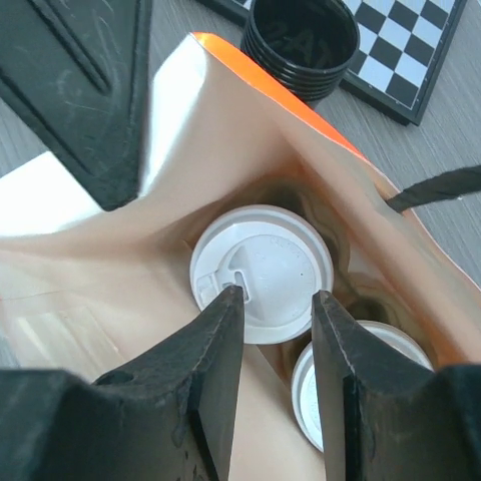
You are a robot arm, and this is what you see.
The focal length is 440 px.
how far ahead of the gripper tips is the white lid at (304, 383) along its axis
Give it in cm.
about 0.7 cm
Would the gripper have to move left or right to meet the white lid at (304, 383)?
right
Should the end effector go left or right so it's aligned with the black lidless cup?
right
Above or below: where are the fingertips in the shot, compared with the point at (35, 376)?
above
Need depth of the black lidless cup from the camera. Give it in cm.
about 38.4 cm
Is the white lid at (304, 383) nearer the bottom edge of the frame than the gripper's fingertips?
yes
